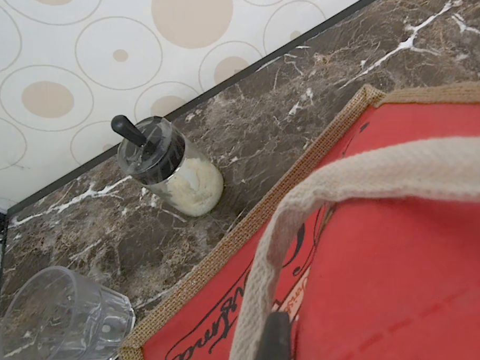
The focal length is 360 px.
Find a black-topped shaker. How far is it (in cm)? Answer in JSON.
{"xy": [172, 173], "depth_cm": 35.4}
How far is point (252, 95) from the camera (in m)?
0.488
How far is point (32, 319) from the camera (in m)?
0.342
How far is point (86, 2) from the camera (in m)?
0.412
